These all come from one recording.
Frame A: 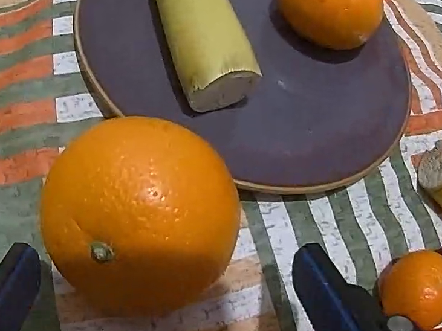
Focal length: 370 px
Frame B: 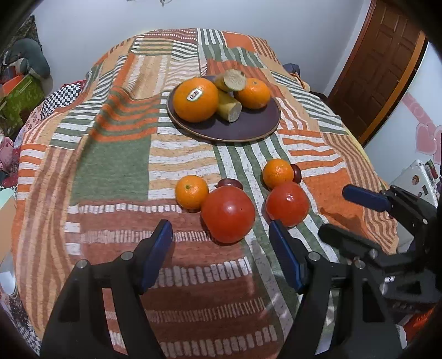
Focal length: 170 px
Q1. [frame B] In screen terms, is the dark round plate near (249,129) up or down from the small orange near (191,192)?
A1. up

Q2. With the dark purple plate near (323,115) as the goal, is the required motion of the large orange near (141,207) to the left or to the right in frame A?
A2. right

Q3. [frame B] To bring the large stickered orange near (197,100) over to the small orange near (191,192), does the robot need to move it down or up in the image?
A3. down

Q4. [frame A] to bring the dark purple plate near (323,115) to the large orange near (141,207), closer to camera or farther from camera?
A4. closer

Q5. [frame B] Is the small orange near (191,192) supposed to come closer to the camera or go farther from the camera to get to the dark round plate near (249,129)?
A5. farther

